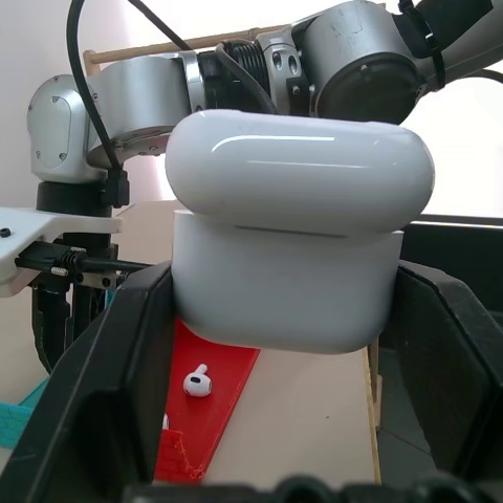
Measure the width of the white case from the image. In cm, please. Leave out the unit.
4.8
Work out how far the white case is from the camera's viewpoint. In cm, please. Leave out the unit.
8.4
